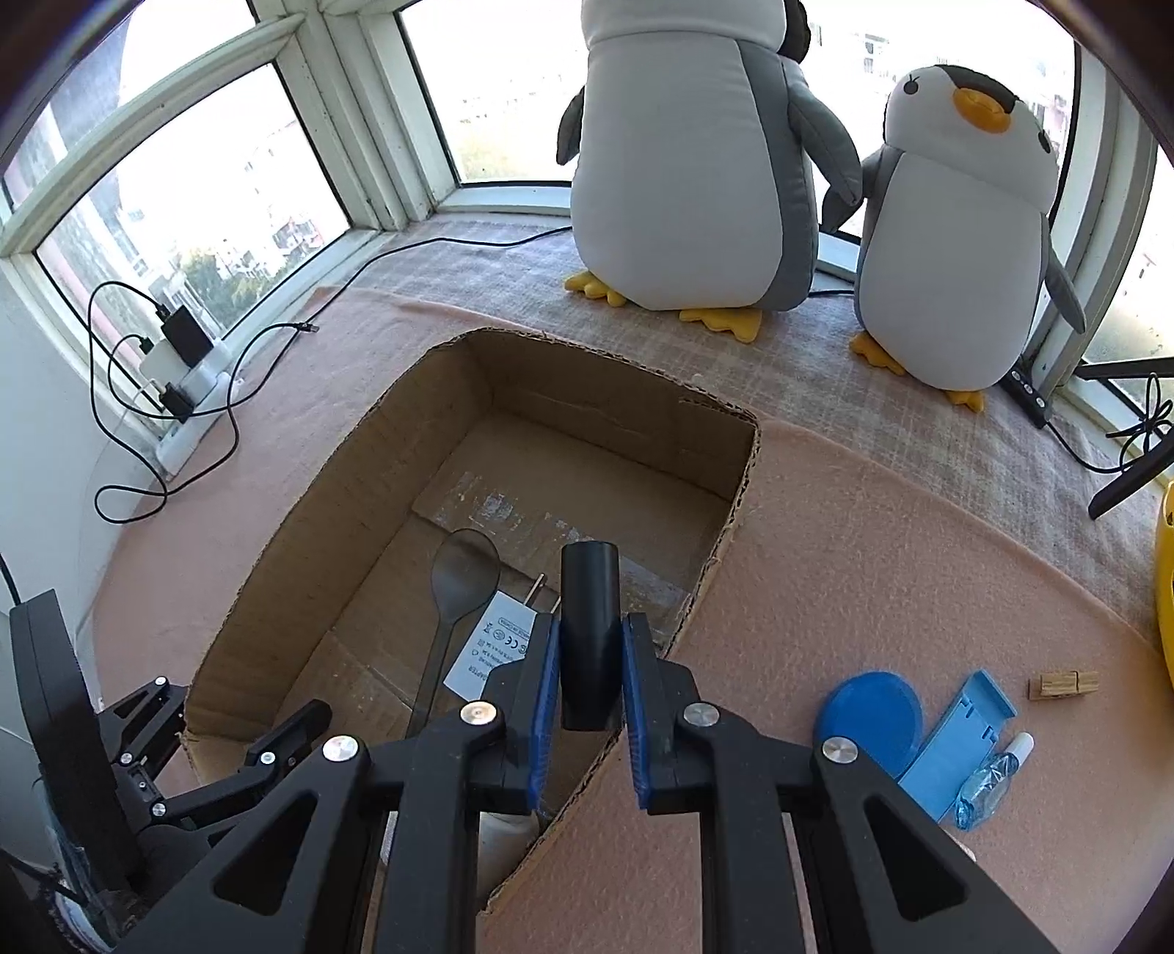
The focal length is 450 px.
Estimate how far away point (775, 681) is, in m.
0.17
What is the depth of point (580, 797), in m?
0.11
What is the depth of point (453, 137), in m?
0.40
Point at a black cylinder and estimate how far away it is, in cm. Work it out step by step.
Position in the image: (588, 627)
Edge pixels: (590, 541), (590, 730)
Size in the image = 730 - 541 = 189 px
Real size: about 5.2 cm
Distance = focal length * real size / size in the image = 450 * 5.2 / 189 = 12.4 cm
